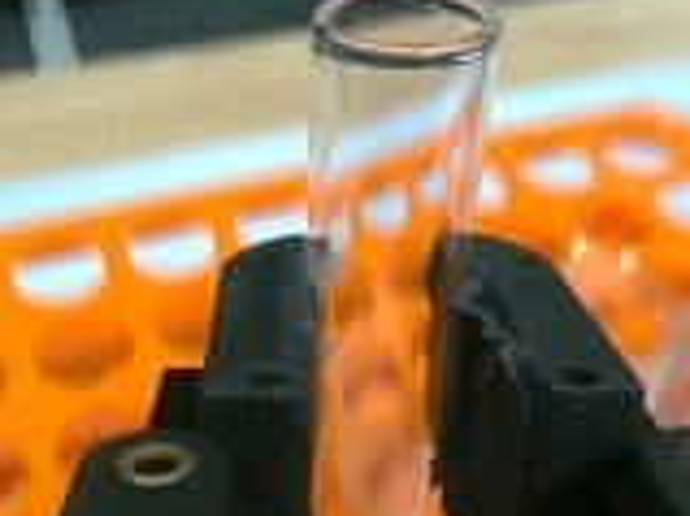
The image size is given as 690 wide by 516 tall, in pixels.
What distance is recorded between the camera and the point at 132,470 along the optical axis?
69mm

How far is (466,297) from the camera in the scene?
86mm

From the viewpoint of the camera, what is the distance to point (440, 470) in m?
0.092

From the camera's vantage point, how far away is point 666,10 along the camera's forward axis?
438mm

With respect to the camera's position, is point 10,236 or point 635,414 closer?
point 635,414

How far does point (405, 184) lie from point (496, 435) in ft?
0.077

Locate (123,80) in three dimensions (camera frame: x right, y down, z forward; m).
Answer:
(-0.087, -0.069, 0.365)

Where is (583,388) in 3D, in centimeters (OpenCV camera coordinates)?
(1.8, 1.0, 7.4)

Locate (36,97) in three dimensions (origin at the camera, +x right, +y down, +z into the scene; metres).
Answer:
(-0.117, -0.061, 0.352)

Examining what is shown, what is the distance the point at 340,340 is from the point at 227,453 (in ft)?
0.055

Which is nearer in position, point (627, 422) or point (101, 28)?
point (627, 422)

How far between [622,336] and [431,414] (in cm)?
10.2

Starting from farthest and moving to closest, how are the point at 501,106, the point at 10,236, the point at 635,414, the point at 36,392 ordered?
the point at 501,106
the point at 10,236
the point at 36,392
the point at 635,414

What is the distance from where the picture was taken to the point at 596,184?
0.215 meters

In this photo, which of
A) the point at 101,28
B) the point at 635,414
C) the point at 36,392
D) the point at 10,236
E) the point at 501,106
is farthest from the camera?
the point at 101,28

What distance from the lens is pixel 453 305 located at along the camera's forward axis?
0.083 m

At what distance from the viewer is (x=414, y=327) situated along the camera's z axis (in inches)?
3.23

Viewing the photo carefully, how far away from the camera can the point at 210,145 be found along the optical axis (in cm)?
33.4

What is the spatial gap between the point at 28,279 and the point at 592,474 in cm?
14.1

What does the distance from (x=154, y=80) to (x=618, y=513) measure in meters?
0.321

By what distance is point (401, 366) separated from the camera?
0.084 meters

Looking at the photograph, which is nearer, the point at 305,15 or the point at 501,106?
the point at 501,106
